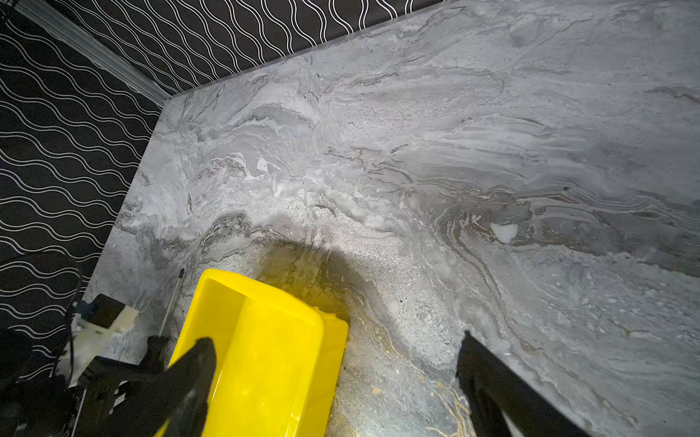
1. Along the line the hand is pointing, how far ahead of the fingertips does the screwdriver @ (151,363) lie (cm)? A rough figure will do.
18 cm more.
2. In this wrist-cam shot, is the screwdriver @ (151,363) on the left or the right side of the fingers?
Going by the photo, left.
